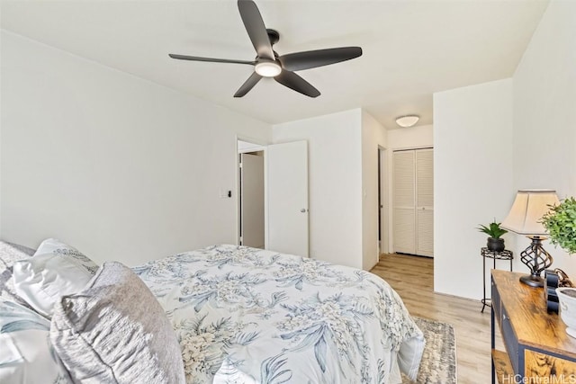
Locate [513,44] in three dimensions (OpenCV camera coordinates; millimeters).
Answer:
(1790, -1172, 2049)

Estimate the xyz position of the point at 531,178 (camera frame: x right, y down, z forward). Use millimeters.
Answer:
(1926, -107, 2041)

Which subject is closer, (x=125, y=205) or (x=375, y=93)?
(x=125, y=205)

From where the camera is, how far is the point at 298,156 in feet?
12.9

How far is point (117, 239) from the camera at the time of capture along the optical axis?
239 cm

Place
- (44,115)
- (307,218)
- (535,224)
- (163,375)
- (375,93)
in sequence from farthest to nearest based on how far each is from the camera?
1. (307,218)
2. (375,93)
3. (44,115)
4. (535,224)
5. (163,375)

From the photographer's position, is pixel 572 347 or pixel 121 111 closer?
pixel 572 347

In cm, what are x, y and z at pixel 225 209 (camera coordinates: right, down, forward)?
(-84, 23, 345)

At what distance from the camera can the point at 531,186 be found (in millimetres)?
2035

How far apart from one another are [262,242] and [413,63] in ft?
12.7

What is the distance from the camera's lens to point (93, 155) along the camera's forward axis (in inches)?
88.8

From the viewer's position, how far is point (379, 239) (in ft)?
15.8

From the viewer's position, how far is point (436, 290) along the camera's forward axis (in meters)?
3.03

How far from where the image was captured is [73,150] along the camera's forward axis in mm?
2139

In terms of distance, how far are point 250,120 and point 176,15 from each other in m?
2.24

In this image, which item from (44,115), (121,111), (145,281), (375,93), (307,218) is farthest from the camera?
(307,218)

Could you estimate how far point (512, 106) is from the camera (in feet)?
8.60

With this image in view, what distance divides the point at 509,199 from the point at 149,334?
3.34 meters

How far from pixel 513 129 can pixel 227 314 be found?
3.15m

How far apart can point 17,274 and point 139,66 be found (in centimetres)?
212

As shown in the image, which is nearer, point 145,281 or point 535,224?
point 535,224

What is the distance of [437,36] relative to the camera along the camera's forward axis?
75.8 inches

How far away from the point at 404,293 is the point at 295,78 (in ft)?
8.68
